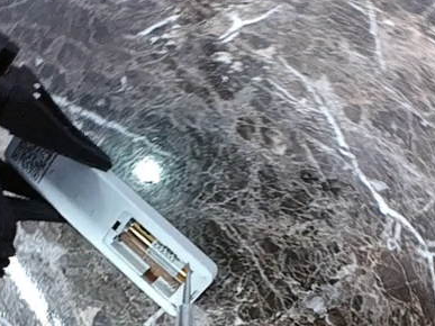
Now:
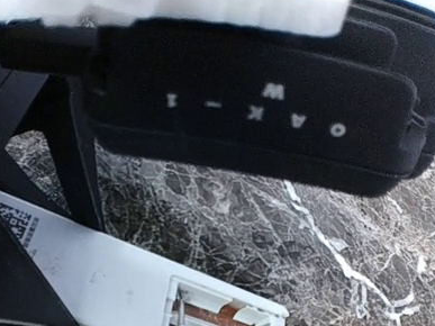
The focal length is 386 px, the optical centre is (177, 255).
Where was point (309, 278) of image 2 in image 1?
[346, 209]
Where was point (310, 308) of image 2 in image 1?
[343, 234]
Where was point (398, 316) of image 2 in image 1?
[431, 255]
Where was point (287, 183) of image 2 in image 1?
[337, 133]
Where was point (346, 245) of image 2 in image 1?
[386, 187]
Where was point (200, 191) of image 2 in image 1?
[262, 137]
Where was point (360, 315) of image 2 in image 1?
[390, 247]
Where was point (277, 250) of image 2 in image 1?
[320, 185]
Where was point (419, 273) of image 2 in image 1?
out of view
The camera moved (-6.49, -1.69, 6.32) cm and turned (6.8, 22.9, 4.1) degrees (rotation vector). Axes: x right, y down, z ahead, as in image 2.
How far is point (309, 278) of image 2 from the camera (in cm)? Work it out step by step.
Same point in image 1: (346, 209)
Lens distortion: too large to triangulate
Depth by eye ≈ 20.8 cm
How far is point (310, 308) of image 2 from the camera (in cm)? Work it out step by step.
Same point in image 1: (343, 234)
Lens distortion: too large to triangulate
Depth by eye ≈ 20.2 cm
